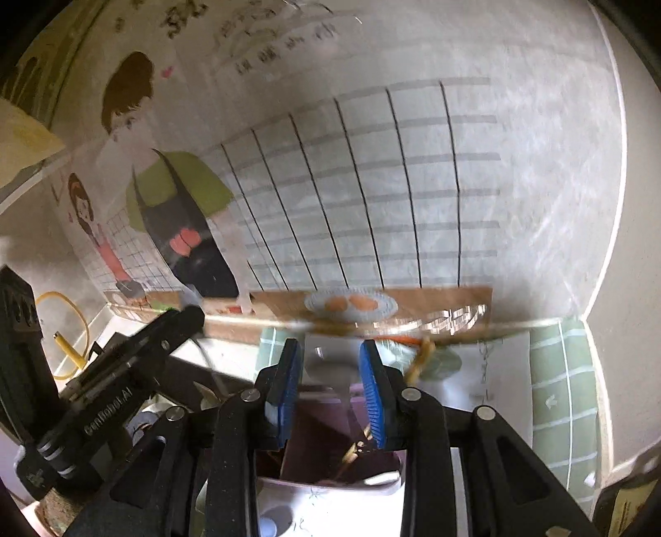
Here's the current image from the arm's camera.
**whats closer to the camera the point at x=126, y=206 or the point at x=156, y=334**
The point at x=156, y=334.

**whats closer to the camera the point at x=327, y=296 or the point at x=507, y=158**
The point at x=507, y=158.

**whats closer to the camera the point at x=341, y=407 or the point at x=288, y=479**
The point at x=288, y=479.

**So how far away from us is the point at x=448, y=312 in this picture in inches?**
10.2 in.

